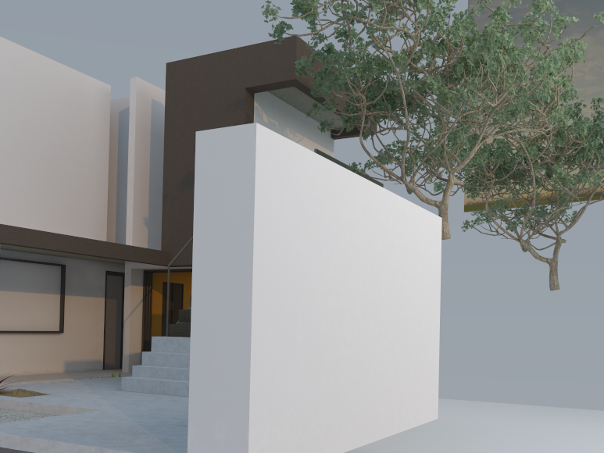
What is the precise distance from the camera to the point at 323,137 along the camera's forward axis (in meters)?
14.9

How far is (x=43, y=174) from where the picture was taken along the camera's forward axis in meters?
12.6

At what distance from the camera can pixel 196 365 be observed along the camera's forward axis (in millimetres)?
4554

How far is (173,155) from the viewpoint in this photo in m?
12.8

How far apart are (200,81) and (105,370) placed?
589cm

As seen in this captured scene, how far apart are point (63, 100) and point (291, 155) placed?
9.51 meters

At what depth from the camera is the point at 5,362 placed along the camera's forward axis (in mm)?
11506

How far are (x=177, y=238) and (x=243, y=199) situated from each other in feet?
26.8

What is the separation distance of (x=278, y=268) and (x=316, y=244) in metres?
0.61

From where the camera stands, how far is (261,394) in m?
4.46

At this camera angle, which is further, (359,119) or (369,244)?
(359,119)

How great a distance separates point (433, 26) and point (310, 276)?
526 cm

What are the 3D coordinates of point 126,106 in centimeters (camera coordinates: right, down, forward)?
(-376, -254, 1502)

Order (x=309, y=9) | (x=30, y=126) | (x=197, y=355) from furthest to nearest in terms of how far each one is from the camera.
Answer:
(x=30, y=126) → (x=309, y=9) → (x=197, y=355)

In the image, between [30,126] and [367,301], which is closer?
[367,301]

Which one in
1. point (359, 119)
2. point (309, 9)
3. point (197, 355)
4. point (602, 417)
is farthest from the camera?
point (602, 417)

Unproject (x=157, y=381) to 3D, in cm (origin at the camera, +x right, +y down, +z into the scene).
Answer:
(-188, 200, 873)

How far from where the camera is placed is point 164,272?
532 inches

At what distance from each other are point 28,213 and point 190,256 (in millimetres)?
2980

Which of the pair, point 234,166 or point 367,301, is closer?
point 234,166

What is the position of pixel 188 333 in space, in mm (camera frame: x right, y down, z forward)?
(-1624, 1533, 9739)

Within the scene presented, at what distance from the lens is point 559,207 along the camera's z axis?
1628cm

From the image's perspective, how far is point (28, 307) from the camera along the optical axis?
12.0 meters
